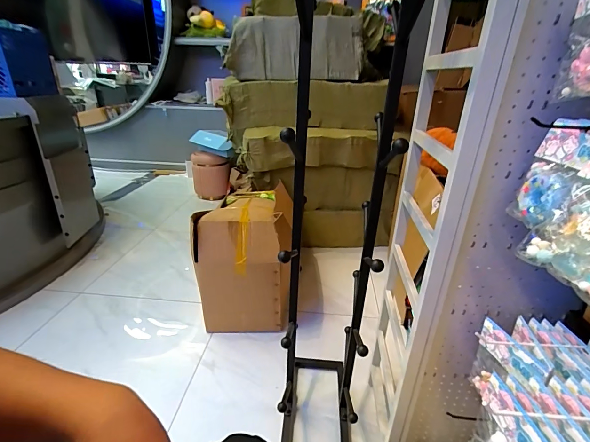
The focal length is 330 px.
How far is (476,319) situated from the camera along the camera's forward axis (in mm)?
721

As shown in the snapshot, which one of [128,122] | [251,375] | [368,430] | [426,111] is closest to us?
[426,111]

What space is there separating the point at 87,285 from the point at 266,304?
94.0 centimetres

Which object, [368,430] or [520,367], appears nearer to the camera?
[520,367]

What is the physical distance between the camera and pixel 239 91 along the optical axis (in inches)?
58.49

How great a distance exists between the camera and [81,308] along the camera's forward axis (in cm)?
148.5

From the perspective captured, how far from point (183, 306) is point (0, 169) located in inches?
36.49

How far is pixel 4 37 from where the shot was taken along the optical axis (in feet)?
4.101

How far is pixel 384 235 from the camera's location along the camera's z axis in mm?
2031

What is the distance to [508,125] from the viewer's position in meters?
0.545

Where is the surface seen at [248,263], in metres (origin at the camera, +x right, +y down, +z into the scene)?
(-0.184, 0.169, 1.292)

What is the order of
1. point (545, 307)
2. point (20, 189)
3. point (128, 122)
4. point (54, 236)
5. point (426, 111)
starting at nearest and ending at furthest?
1. point (545, 307)
2. point (426, 111)
3. point (20, 189)
4. point (54, 236)
5. point (128, 122)

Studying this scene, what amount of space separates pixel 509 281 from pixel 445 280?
13.9cm

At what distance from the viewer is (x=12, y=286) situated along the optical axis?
1469mm

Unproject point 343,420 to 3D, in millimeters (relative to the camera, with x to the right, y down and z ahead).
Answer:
(159, 652, 1066)

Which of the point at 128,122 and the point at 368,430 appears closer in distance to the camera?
the point at 368,430

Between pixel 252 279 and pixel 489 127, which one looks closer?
pixel 489 127

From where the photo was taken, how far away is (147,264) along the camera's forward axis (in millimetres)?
1788

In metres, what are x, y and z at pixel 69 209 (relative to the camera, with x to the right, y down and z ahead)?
(-1.253, -0.067, 1.812)

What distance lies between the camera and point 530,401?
0.441 meters

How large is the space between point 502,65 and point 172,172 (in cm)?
261.5

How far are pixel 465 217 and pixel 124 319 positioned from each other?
57.78 inches

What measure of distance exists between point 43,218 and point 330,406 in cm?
151.4
